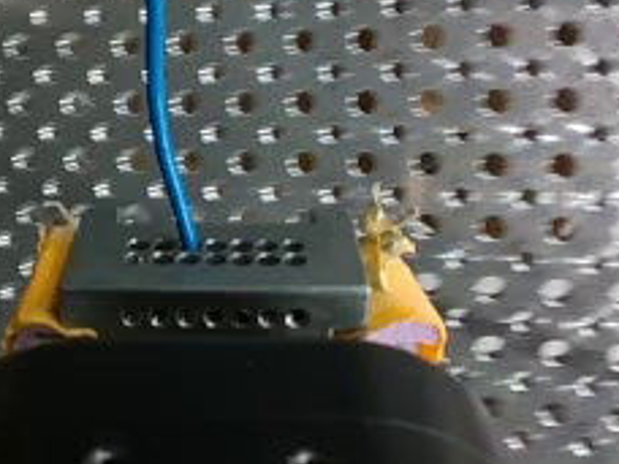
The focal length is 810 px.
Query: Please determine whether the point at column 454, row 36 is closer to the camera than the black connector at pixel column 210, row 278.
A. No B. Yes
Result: A. No
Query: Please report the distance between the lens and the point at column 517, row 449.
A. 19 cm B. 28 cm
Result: B. 28 cm
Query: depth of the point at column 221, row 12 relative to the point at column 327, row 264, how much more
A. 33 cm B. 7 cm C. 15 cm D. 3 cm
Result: C. 15 cm
